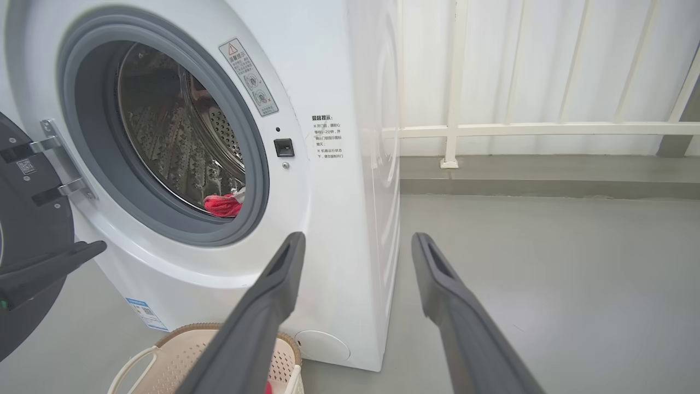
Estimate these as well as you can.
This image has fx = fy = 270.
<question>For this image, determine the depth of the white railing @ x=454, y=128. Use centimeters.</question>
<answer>Roughly 100.8 cm.</answer>
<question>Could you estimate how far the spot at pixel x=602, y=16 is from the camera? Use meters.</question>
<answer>Roughly 0.803 m.</answer>
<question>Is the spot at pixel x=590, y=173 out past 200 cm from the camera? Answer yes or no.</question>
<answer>No.</answer>
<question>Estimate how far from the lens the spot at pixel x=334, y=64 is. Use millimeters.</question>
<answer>Roughly 239 mm.</answer>
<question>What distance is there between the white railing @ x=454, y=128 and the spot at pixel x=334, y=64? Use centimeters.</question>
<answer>Roughly 88.4 cm.</answer>
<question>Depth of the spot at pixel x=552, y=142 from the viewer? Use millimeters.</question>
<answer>Roughly 1041 mm.</answer>
